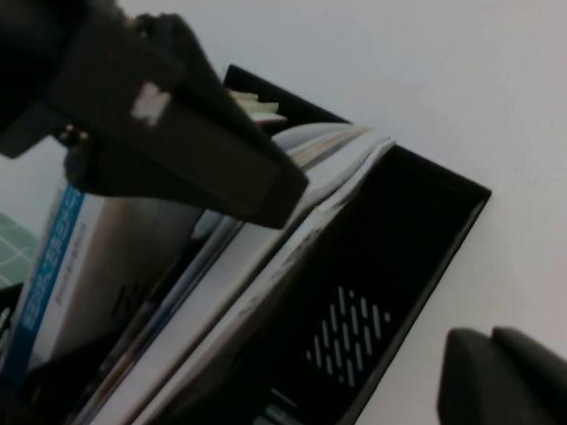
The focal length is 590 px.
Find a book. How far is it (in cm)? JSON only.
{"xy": [256, 243], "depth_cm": 26.6}
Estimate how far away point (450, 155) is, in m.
0.437
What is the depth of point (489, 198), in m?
0.434
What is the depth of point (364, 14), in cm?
46.7
